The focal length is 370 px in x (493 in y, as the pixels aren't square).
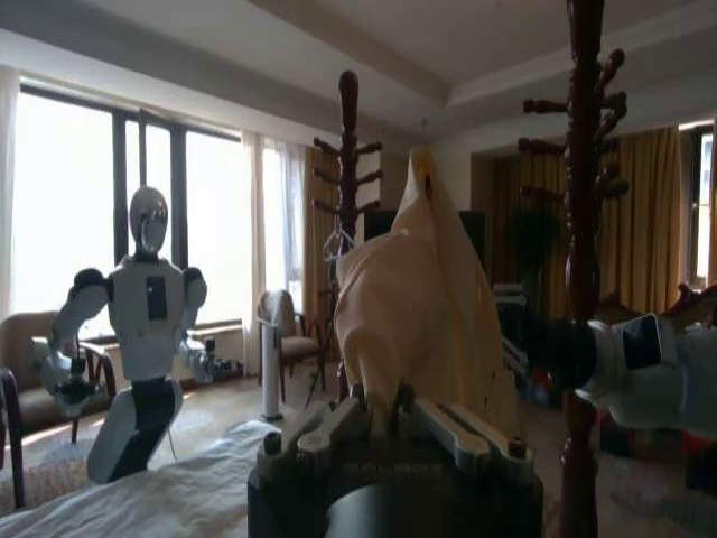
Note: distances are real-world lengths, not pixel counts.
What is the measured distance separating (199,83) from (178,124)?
134.4 centimetres

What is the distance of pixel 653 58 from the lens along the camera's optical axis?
10.834 feet

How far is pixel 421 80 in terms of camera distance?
3.856 m

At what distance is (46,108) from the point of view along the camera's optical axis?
3.447m

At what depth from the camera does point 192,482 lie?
1.293 meters

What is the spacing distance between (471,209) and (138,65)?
154.20 inches

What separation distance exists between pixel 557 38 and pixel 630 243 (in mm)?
2176

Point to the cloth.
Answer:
(420, 314)

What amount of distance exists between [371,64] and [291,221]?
2.404m

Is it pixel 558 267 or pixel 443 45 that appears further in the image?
pixel 558 267

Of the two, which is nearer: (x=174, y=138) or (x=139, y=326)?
(x=139, y=326)

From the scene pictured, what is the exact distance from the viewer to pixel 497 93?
3.834m

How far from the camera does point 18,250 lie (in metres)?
3.232

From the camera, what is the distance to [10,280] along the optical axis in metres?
3.027

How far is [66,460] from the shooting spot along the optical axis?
8.817ft

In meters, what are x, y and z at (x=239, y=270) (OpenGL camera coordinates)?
(-1.643, 0.026, -4.800)

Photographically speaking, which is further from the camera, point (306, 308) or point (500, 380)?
point (306, 308)

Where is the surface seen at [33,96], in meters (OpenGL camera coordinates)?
(-3.090, 1.235, -3.384)
